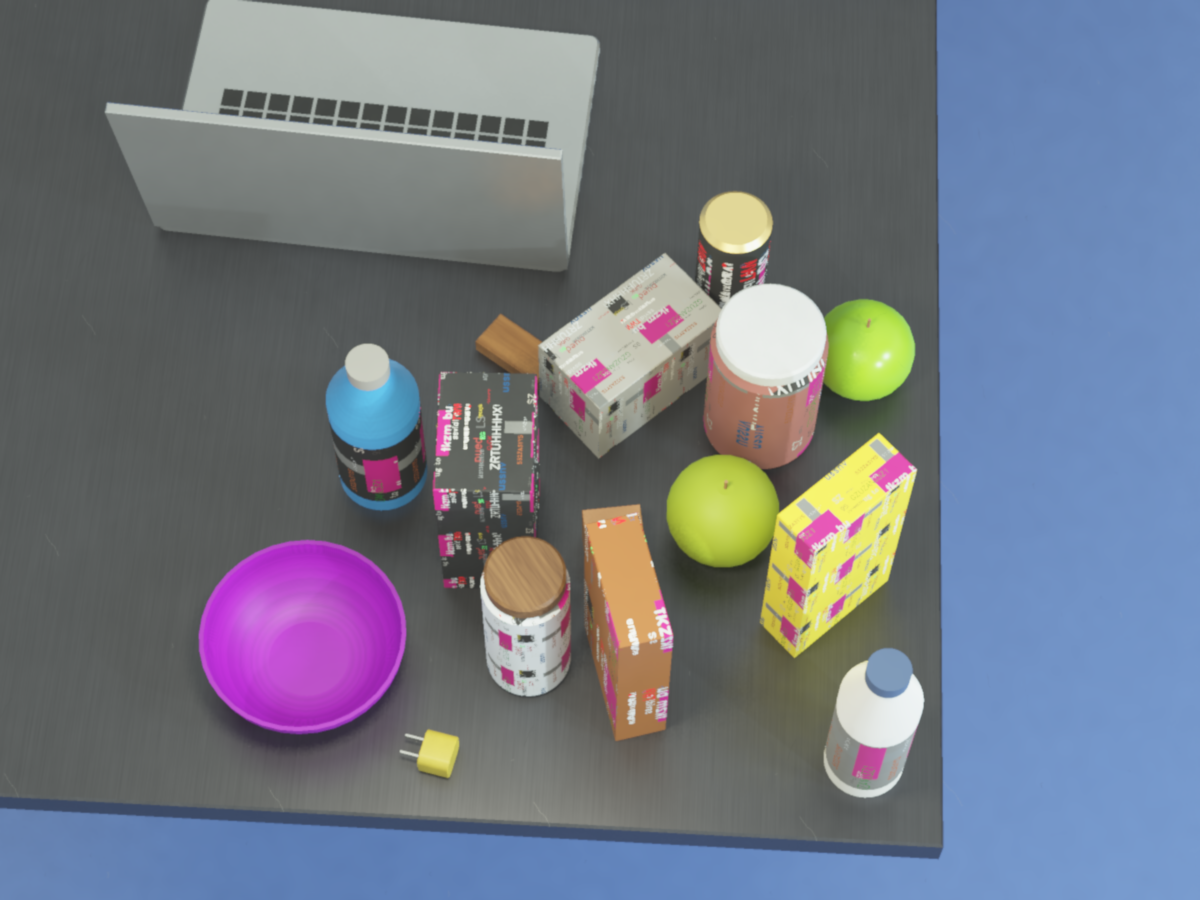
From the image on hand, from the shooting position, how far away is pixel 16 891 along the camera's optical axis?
2.478 m

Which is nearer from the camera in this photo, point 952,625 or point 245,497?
point 245,497

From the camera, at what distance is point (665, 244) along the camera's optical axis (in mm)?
1997

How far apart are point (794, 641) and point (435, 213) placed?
417mm

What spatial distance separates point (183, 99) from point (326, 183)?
0.761 feet

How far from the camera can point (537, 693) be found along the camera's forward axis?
5.956 ft

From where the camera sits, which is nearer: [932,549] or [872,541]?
[872,541]

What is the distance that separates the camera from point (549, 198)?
185.2cm

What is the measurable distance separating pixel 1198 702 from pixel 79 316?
4.043ft

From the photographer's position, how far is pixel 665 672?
1.714 meters

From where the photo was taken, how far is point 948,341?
2766 millimetres

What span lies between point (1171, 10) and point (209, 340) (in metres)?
1.466

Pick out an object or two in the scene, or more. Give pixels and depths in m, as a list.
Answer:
- box (627, 626): 1.662 m
- bottle (873, 724): 1.680 m

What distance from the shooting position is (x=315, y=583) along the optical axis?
184.5 cm

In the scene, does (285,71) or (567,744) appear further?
(285,71)

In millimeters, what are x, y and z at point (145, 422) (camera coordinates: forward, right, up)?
(1922, -343, 21)

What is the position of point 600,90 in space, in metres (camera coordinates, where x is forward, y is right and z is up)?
(2.063, 0.000, 0.291)

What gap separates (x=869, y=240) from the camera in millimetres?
2000
